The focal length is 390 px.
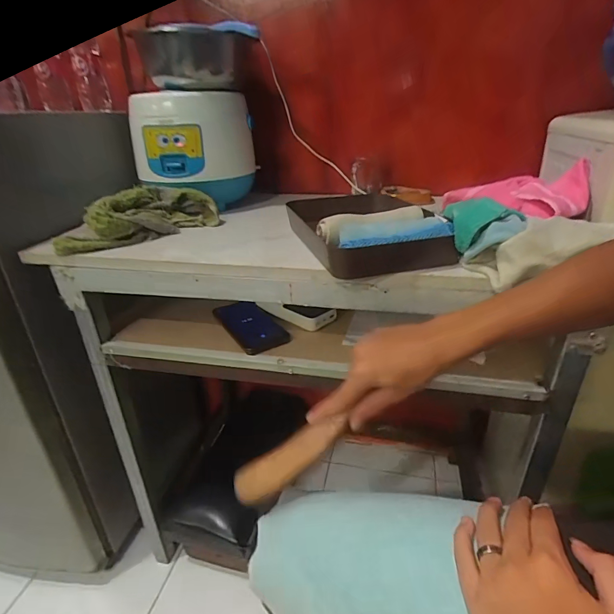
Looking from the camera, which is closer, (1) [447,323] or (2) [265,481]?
(1) [447,323]

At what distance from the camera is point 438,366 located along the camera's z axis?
1.223ft

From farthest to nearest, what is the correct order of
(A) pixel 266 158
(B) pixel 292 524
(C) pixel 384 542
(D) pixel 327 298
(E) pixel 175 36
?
(A) pixel 266 158, (E) pixel 175 36, (D) pixel 327 298, (B) pixel 292 524, (C) pixel 384 542

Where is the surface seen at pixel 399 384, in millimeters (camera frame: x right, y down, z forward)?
(90, 75, 381)

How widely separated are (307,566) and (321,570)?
13mm

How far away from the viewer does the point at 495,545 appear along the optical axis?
0.301m

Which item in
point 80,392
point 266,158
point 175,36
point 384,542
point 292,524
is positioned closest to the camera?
point 384,542

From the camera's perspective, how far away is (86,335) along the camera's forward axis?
0.644m

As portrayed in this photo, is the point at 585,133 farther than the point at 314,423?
Yes

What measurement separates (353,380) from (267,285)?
0.194 meters

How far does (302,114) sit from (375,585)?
87.0cm

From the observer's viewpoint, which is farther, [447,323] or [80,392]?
[80,392]

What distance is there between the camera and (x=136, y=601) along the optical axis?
85.5cm

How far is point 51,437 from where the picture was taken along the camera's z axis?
73.5 centimetres

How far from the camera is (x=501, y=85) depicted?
105.7cm

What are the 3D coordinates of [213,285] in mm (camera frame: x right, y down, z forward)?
(-128, -30, 539)

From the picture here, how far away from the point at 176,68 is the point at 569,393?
815mm

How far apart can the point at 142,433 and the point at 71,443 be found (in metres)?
0.273

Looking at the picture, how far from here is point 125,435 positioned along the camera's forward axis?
0.747 metres

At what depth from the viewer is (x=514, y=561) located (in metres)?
0.274

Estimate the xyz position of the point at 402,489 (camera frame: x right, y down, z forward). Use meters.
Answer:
(0.271, 0.515, 1.107)

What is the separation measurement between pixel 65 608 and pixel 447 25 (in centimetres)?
147.5

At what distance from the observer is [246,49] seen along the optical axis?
65.9 cm
